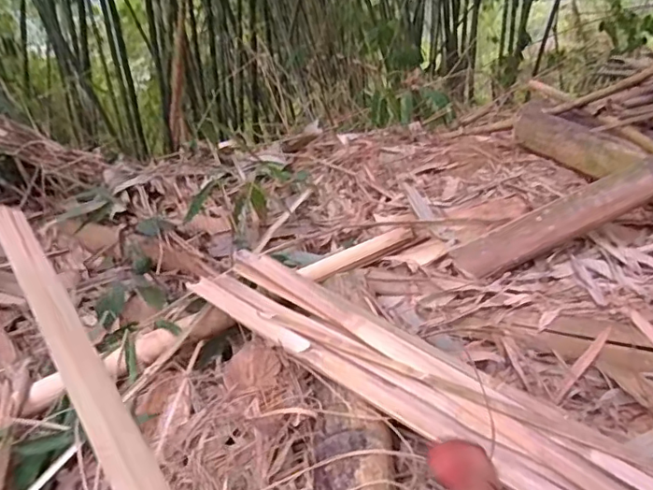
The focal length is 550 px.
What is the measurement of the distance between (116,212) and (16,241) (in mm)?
1030

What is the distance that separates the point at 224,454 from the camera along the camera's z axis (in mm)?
867

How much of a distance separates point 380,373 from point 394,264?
0.346 m

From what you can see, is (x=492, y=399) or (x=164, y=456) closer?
(x=492, y=399)

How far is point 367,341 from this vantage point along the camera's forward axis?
86.4cm

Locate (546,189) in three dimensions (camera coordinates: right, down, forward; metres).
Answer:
(0.553, -0.140, 1.335)

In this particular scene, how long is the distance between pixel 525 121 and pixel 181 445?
1.265 metres

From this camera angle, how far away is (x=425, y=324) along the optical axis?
3.322 feet

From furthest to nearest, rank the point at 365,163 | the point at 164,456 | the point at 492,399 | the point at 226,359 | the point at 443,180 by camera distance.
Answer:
the point at 365,163 > the point at 443,180 > the point at 226,359 > the point at 164,456 > the point at 492,399

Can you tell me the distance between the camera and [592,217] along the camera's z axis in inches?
41.67

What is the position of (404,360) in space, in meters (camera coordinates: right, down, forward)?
(0.119, 0.176, 0.833)

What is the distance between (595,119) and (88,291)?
1326 millimetres

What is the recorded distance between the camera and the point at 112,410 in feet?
1.151

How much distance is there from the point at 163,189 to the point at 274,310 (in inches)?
33.12

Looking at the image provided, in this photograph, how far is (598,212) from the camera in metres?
1.056

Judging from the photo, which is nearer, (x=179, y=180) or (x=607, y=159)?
(x=607, y=159)

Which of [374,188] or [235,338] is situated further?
[374,188]

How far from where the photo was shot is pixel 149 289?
115.0cm

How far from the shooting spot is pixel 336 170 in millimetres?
1641

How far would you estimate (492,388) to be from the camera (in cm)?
80.2

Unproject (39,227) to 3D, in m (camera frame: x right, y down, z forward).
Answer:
(-0.702, -0.044, 1.404)

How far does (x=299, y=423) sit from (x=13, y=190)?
4.248 feet

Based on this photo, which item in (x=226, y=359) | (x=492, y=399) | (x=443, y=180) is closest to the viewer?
(x=492, y=399)
